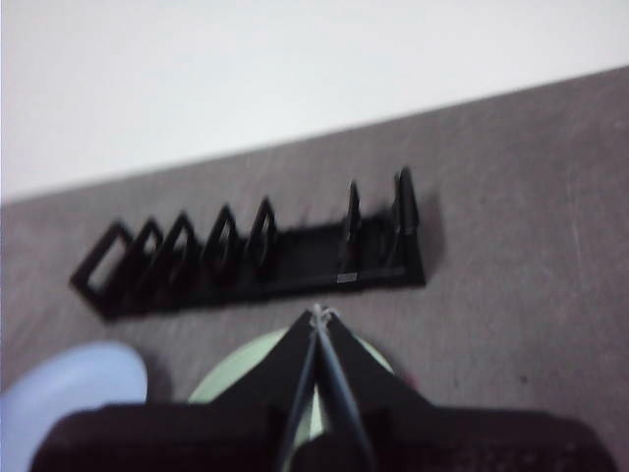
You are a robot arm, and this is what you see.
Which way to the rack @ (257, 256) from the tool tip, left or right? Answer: left
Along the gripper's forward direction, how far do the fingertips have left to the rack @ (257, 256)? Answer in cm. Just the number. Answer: 38.0
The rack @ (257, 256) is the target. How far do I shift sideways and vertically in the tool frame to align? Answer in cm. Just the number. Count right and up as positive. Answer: (-7.9, -14.8)
